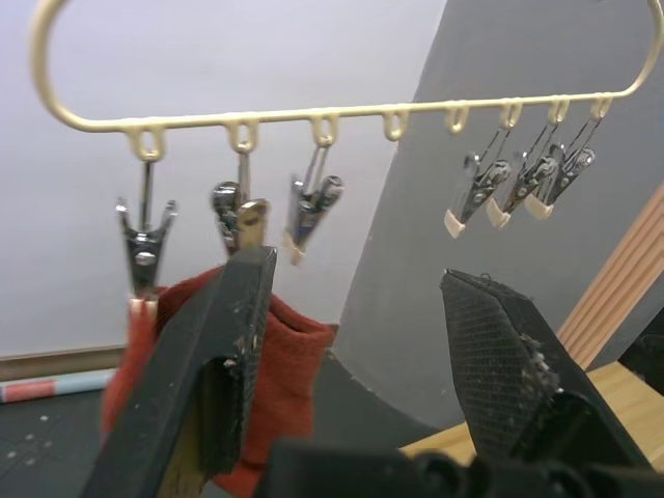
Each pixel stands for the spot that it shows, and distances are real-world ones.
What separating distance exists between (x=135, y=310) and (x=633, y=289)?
1.599ft

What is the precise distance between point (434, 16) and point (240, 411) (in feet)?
3.26

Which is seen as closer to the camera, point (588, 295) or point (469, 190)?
point (469, 190)

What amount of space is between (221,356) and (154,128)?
135mm

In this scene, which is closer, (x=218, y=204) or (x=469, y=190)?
(x=218, y=204)

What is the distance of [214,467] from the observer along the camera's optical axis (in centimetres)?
6.9

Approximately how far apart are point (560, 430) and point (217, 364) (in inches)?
2.18

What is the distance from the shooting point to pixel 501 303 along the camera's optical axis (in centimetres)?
7.9

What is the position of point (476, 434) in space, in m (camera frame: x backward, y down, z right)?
(-0.079, 0.036, 0.029)

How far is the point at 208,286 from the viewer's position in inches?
3.05

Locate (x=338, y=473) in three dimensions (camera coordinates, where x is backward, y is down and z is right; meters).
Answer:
(-0.043, 0.024, 0.001)

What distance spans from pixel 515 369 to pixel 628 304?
0.47 m

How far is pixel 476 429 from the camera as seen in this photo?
7.9 centimetres

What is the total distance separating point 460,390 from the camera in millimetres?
88

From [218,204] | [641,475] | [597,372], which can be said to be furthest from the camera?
[597,372]

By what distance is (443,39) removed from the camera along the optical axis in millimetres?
855

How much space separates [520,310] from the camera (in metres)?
0.08

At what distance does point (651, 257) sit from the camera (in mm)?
409

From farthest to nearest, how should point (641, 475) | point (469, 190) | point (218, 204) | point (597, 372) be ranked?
point (597, 372)
point (469, 190)
point (218, 204)
point (641, 475)

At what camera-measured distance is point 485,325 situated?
81 millimetres

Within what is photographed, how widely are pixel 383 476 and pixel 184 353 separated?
36mm

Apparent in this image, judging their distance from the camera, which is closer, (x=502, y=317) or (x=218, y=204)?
(x=502, y=317)

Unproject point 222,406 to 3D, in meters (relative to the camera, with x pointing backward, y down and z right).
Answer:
(-0.067, 0.026, -0.018)
